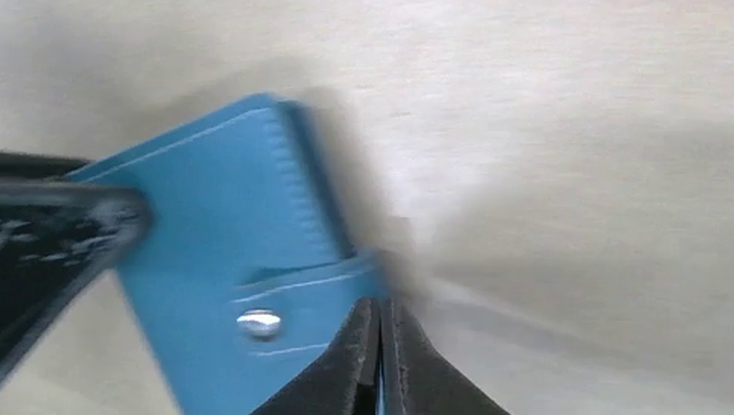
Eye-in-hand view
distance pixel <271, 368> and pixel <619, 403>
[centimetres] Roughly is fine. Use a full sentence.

The real-world distance between pixel <271, 368> and pixel <619, 403> is approximately 9 cm.

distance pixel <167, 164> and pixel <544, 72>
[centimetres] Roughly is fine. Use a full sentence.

The real-world distance between pixel <167, 164> and pixel <544, 72> is approximately 9 cm.

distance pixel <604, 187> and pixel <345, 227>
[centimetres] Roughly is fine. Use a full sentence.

The real-world distance between pixel <604, 187> and pixel <345, 227> is approximately 6 cm.

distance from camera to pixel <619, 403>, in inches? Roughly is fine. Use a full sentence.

In camera coordinates, pixel <619, 403> has a depth of 6 in.

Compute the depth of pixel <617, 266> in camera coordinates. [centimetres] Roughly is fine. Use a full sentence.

Pixel <617, 266> sits 14 cm from the camera.

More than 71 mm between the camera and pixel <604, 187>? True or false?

true

